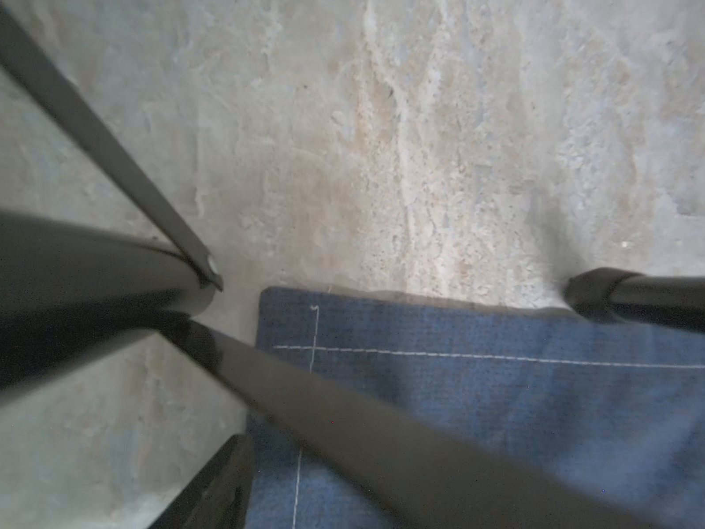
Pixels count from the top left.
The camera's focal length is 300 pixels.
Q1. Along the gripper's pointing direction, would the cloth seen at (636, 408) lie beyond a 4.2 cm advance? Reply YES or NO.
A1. NO

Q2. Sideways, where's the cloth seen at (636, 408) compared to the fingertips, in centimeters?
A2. right by 11.6

